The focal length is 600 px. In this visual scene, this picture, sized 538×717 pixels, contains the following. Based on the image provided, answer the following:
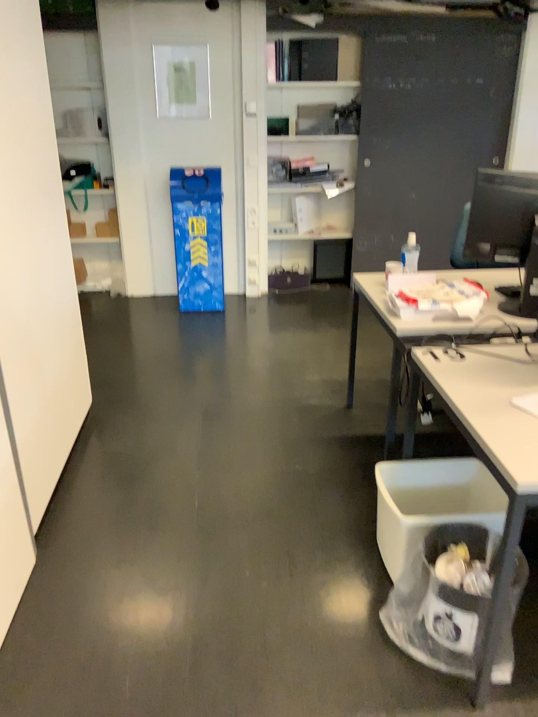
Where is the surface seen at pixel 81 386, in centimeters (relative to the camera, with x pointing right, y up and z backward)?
(-91, -17, -289)

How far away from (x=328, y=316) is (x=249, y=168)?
54.0 inches

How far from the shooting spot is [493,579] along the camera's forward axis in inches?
61.1

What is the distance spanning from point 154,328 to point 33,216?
2225 millimetres

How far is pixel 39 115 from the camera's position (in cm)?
238

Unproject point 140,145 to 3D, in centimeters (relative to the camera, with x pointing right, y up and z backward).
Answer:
(-101, 162, -470)

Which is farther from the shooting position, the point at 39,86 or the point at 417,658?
the point at 39,86

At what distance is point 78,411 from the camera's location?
9.32ft

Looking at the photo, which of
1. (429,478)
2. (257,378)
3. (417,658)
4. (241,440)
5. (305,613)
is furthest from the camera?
(257,378)

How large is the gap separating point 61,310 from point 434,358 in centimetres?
162

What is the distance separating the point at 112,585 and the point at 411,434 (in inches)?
58.3

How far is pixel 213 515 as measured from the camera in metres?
2.38

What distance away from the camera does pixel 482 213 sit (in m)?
2.37

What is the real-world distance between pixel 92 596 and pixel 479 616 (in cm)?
122

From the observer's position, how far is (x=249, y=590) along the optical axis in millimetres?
2012

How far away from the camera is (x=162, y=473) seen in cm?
266

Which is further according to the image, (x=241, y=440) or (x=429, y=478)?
(x=241, y=440)

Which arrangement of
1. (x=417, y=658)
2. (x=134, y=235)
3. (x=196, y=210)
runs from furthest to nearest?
(x=134, y=235), (x=196, y=210), (x=417, y=658)

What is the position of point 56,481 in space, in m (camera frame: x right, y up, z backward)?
(-0.91, -0.56, -2.56)

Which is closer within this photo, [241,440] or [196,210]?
[241,440]

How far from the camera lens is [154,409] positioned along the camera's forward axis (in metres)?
3.23

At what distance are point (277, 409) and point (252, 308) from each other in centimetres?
176

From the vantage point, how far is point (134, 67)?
4477mm
